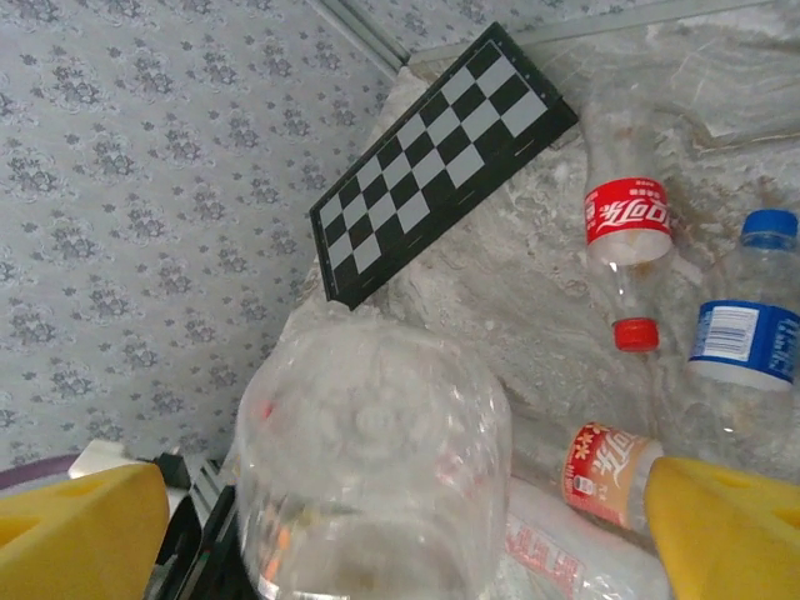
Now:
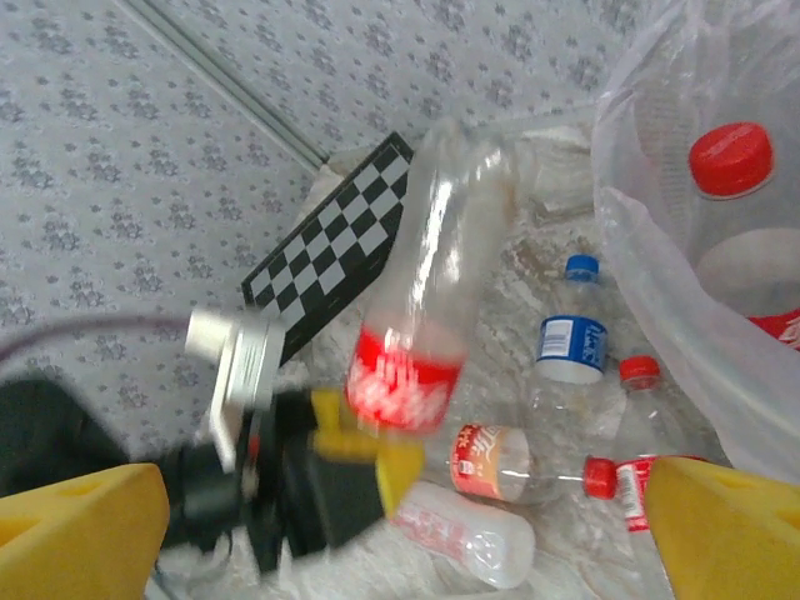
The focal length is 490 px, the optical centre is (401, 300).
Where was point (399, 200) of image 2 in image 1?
[500, 117]
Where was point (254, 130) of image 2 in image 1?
[322, 24]
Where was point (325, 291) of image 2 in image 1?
[405, 228]
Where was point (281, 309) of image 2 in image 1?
[354, 246]
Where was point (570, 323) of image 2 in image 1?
[754, 313]
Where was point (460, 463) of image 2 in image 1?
[576, 478]
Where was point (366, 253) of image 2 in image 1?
[456, 184]
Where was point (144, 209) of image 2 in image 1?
[201, 125]
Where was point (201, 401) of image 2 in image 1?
[271, 336]
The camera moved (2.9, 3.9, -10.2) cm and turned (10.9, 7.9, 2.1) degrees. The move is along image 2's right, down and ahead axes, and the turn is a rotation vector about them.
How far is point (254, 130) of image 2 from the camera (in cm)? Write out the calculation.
Match in image 1: (322, 24)
Lens distortion: small
Without the rotation = (322, 24) rotated by (-10.9, -7.9, -2.1) degrees = (252, 134)
Parallax in y = 134 - 130 = 4 px, too small to triangulate
Depth ≈ 87.4 cm
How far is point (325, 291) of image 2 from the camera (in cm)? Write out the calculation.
Match in image 1: (405, 228)
Lens distortion: small
Without the rotation = (405, 228) rotated by (-10.9, -7.9, -2.1) degrees = (336, 323)
Parallax in y = 323 - 291 = 32 px
Pixels from centre = 323 - 300 = 23 px
Depth = (focal length * move down - pixels from centre * move ahead) / parallax = (490 * 3.9 - 23 * (-10.2)) / 32 = (1911 - (-234.6)) / 32 = 2145.6 / 32 = 67.0 cm
